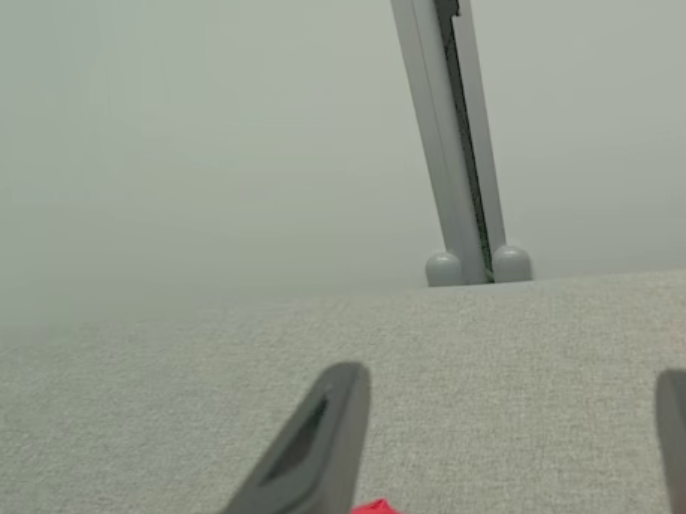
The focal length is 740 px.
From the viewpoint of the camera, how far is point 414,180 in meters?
0.737

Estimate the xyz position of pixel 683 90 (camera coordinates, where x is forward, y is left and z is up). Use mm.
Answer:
(615, -295, 150)

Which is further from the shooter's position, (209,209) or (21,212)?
(21,212)

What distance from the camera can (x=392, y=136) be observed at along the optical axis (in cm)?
72.4

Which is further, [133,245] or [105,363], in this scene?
[133,245]

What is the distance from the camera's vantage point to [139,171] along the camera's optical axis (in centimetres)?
83.0

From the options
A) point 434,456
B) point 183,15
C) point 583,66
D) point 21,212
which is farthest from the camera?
point 21,212

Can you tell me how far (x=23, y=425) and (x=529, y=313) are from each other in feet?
0.926

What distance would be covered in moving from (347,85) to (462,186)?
0.140m

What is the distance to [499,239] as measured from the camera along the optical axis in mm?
743

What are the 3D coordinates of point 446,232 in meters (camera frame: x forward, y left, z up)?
(0.752, -0.104, 0.026)

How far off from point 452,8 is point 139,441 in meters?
0.455

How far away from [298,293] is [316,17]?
0.945 ft

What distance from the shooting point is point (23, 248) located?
0.929m

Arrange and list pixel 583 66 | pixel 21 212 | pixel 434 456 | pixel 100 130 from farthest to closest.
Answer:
pixel 21 212 → pixel 100 130 → pixel 583 66 → pixel 434 456

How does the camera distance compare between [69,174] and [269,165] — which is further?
[69,174]

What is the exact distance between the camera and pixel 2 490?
378 millimetres

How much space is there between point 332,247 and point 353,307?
1.090 feet

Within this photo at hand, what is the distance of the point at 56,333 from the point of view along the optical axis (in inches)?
21.92

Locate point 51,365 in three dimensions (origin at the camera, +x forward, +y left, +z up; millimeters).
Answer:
(501, 177, -69)

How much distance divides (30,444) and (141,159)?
1.502 ft

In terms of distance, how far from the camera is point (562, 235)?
0.717 meters

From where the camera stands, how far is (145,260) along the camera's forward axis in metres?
0.882
